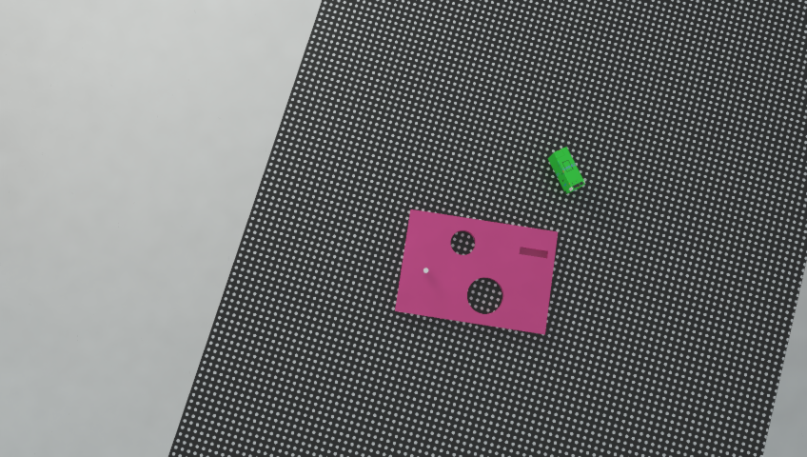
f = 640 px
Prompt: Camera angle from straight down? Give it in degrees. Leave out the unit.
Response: 7

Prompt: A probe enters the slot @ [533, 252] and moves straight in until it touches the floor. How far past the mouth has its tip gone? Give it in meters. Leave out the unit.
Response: 0.006

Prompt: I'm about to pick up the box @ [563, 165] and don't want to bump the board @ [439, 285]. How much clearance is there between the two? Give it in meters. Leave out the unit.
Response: 0.058

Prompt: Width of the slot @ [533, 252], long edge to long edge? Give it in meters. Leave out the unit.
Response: 0.010

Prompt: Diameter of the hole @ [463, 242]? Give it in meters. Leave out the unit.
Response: 0.035

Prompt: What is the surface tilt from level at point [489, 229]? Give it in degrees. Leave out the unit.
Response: 0

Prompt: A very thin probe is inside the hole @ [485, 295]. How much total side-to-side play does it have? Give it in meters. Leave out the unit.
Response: 0.051

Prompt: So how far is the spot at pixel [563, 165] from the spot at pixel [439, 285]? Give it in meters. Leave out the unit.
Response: 0.241

